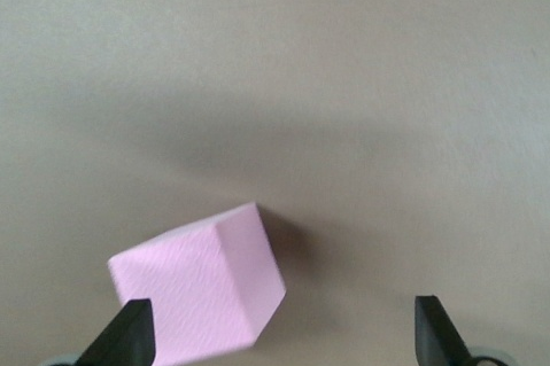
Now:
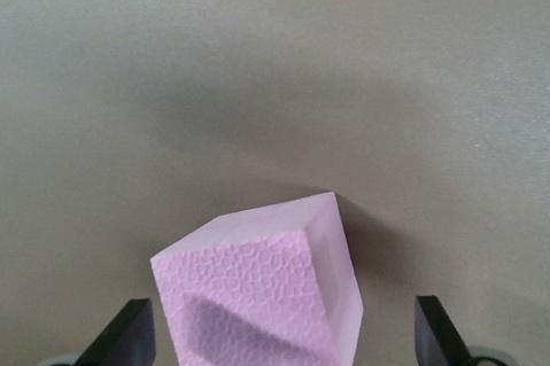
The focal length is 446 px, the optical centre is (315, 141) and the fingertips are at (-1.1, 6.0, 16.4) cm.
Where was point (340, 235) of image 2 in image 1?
[259, 234]
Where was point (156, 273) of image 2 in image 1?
[115, 270]
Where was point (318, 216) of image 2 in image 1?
[240, 222]
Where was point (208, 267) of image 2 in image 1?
[152, 262]
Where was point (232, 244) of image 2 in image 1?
[168, 243]
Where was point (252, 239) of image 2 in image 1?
[182, 237]
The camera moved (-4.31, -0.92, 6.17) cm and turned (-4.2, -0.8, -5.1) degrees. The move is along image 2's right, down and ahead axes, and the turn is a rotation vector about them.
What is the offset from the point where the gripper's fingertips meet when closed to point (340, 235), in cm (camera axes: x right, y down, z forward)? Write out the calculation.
In image 1: (259, 234)
Lens distortion: small
Without the rotation = (259, 234) rotated by (4.2, 0.8, 5.1) degrees = (259, 195)
Shift in x = 259 - 340 = -81 px
Pixels from centre = 259 - 315 = -56 px
Depth = (focal length × move right - pixels from centre × move ahead) / shift = (446 × (-4.31) - (-56) × 6.17) / (-81) = (-1922.26 - (-345.52)) / (-81) = -1576.74 / (-81) = 19.5 cm
Right of the camera = (x - centre x) × depth / focal length = (340 - 315) × 19.5 / 446 = 1.1 cm
Down from the camera = (y - centre y) × depth / focal length = (235 - 141) × 19.5 / 446 = 4.1 cm
Offset = (right, down, depth) - fingertips = (1.1, 4.1, 19.5) - (-1.1, 6.0, 16.4) = (2.2, -1.9, 3.1) cm
Between the fingers? no
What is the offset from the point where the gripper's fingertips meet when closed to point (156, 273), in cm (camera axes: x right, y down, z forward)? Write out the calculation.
In image 1: (115, 270)
Lens distortion: small
Without the rotation = (115, 270) rotated by (4.2, 0.8, 5.1) degrees = (117, 217)
Shift in y = 217 - 273 = -56 px
Pixels from centre = 217 - 141 = 76 px
Depth = (focal length × move down - pixels from centre × move ahead) / shift = (446 × (-0.92) - 76 × 6.17) / (-56) = (-410.32 - 468.92) / (-56) = -879.24 / (-56) = 15.7 cm
Right of the camera = (x - centre x) × depth / focal length = (156 - 315) × 15.7 / 446 = -5.6 cm
Down from the camera = (y - centre y) × depth / focal length = (273 - 141) × 15.7 / 446 = 4.6 cm
Offset = (right, down, depth) - fingertips = (-5.6, 4.6, 15.7) - (-1.1, 6.0, 16.4) = (-4.5, -1.4, -0.7) cm
Between the fingers? maybe
